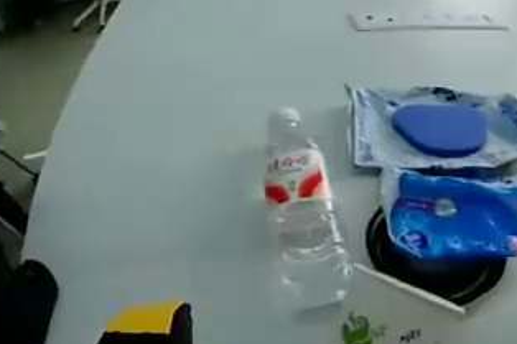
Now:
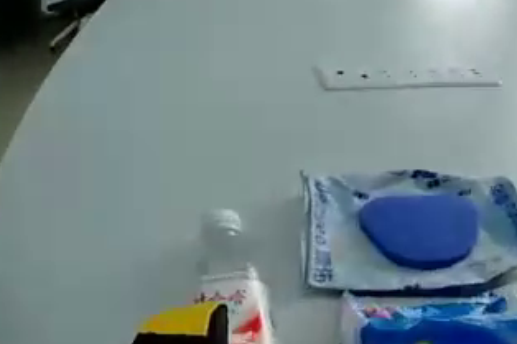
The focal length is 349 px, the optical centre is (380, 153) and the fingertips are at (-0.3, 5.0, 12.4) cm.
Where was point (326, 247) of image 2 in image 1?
[366, 138]
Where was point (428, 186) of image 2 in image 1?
[447, 99]
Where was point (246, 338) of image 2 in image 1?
[310, 185]
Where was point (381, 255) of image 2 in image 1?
[410, 146]
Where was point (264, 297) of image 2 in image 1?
[323, 161]
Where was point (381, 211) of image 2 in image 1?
[409, 115]
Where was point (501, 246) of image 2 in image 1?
[507, 143]
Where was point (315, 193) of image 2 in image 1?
[357, 100]
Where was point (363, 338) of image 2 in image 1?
[400, 188]
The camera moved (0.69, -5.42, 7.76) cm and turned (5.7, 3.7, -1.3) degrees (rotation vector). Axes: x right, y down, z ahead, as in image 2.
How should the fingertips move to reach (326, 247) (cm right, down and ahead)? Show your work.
In image 1: (366, 138)
Lens distortion: small
Corrected for the turn = (366, 138) rotated by (-5.7, -3.7, 1.3) degrees = (343, 172)
Parallax in y = 172 − 247 = -75 px
Pixels from centre = 172 − 153 = 19 px
Depth = (focal length × move down − pixels from centre × move ahead) / parallax = (349 × (-5.42) − 19 × 7.76) / (-75) = (-1891.58 − 147.44) / (-75) = -2039.02 / (-75) = 27.2 cm
Right of the camera ≈ -4.4 cm
Down from the camera ≈ 7.6 cm
Offset = (right, down, depth) − fingertips = (-4.4, 7.6, 27.2) − (-0.3, 5.0, 12.4) = (-4.1, 2.6, 14.8) cm
Is that point where the fingertips would close? no
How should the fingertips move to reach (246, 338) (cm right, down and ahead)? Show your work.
In image 1: (310, 185)
Lens distortion: too large to triangulate
Depth by eye ≈ 16.0 cm
Right of the camera ≈ -7.3 cm
Down from the camera ≈ 10.0 cm
Offset = (right, down, depth) − fingertips = (-7.3, 10.0, 16.0) − (-0.3, 5.0, 12.4) = (-7.0, 5.0, 3.6) cm
Is that point where the fingertips would close? no
